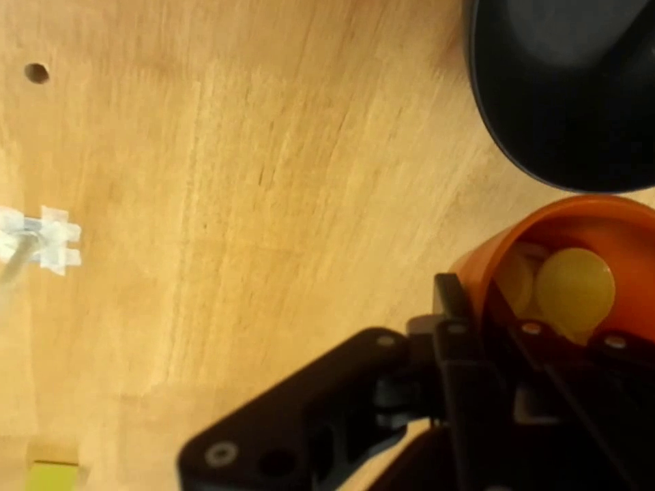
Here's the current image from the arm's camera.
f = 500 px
Between the black bowl at pixel (x=615, y=129) and point (x=335, y=406), which is at greater depth?
black bowl at pixel (x=615, y=129)
Which is farther from the spot the photo was taken from, point (x=636, y=258) or point (x=546, y=367)?
point (x=636, y=258)
How far is point (x=298, y=210) from me, looking through this camera, in mm? Just the number.
305
What's the camera's distance to point (x=3, y=180), in mm? Just the number.
276
